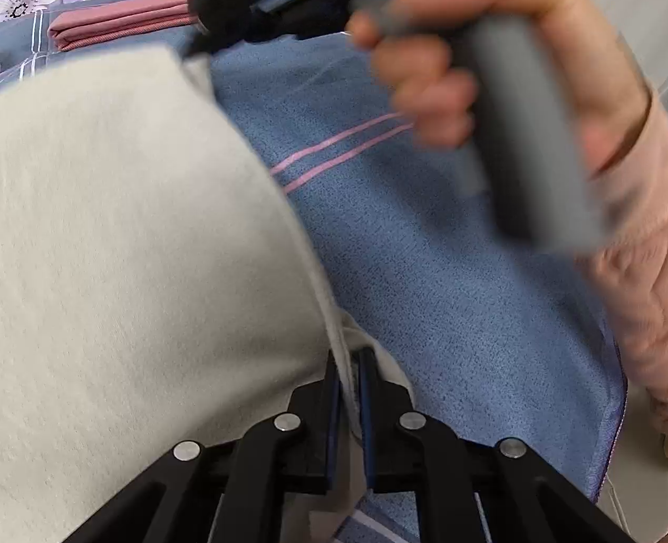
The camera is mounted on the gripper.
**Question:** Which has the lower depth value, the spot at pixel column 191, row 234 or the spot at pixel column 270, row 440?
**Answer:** the spot at pixel column 270, row 440

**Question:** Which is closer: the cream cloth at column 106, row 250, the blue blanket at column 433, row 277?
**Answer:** the cream cloth

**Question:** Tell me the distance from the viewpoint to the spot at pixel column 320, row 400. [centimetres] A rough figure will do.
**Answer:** 9 cm

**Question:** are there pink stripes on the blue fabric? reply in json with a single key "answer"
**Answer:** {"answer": "yes"}

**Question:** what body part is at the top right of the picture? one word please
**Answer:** hand

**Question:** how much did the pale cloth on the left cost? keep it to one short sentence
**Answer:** i can't tell its price from a photo.

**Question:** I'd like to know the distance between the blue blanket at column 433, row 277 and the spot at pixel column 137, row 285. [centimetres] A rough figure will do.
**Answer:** 14 cm

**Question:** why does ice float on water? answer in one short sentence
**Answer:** ice floats because it's less dense than liquid water.

